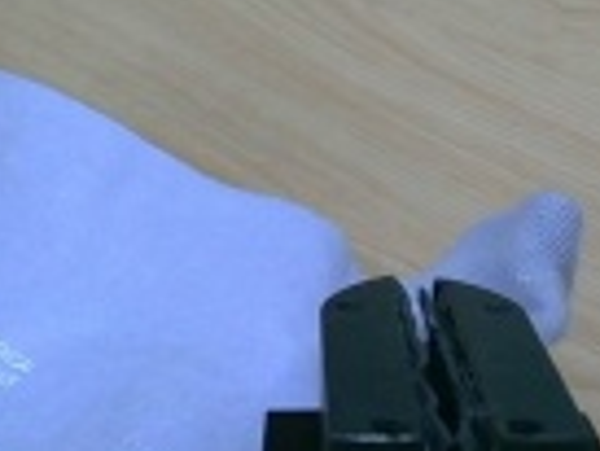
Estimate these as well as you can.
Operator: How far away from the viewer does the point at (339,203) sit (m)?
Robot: 0.284
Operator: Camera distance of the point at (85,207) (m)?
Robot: 0.166
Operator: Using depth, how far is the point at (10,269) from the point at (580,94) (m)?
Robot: 0.211
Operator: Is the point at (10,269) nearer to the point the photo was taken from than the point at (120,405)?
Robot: No
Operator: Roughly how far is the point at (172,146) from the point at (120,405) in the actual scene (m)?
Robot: 0.192
